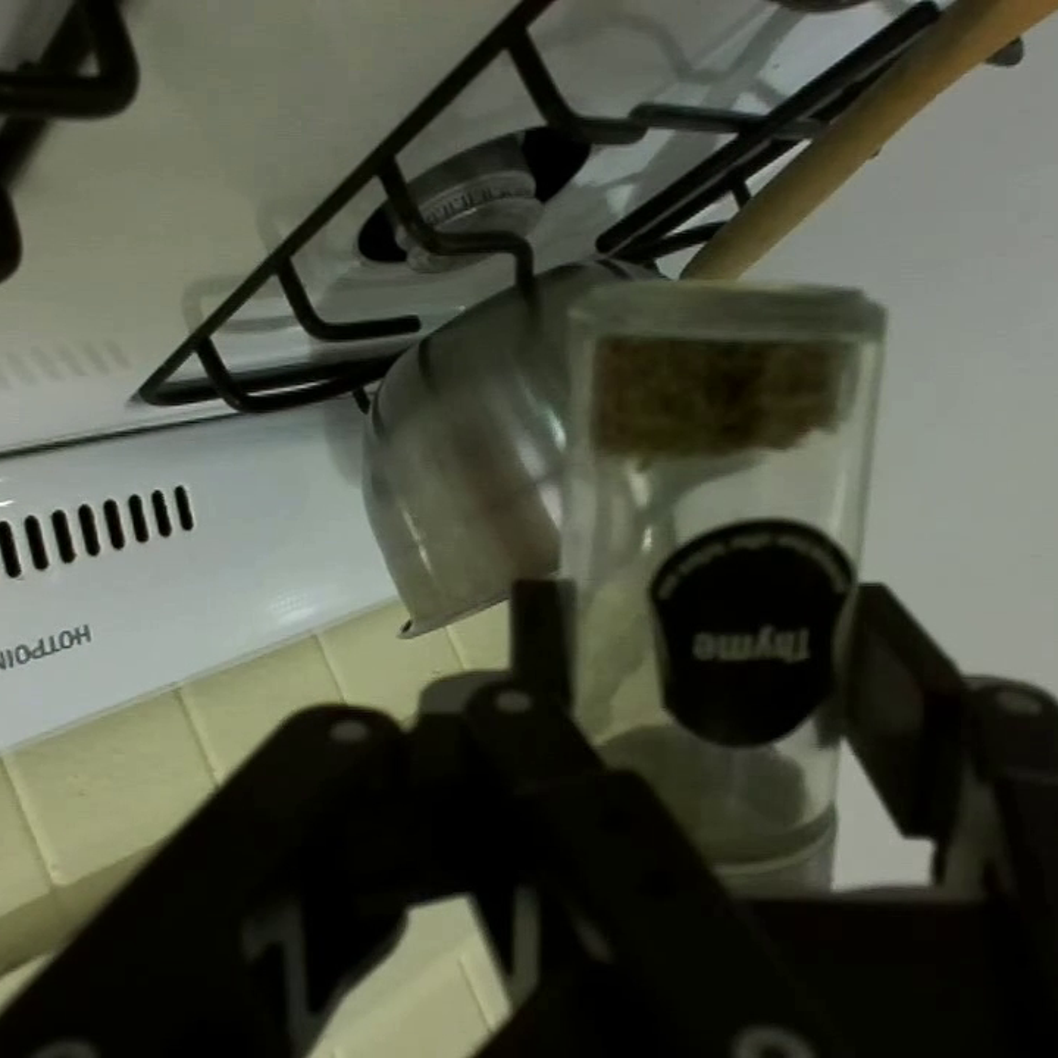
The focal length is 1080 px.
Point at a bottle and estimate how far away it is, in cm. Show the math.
Pixel: (720, 369)
Opposite edges: (570, 580), (851, 595)
Size in pixels = sqrt((851 - 570)^2 + (595 - 580)^2) = 281 px
True size: about 3.7 cm
Depth = focal length * true size / size in pixels = 1080 * 3.7 / 281 = 14.2 cm
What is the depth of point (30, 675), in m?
0.41
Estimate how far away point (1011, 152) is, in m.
0.47
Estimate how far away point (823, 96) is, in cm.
38.3
